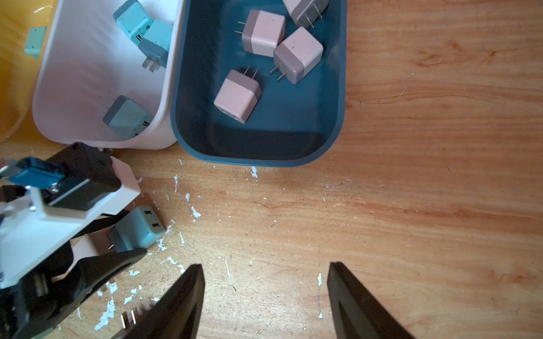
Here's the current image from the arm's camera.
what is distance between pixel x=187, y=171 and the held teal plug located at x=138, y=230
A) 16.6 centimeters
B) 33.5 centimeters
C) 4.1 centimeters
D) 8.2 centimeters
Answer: D
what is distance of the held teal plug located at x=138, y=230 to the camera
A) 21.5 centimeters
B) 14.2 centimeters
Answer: A
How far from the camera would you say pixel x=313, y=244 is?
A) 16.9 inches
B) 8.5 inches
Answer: B
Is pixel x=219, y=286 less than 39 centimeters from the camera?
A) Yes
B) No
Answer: A
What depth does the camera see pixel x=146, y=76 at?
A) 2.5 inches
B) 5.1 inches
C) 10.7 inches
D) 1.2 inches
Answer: C
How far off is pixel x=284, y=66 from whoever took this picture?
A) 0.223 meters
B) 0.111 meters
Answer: A
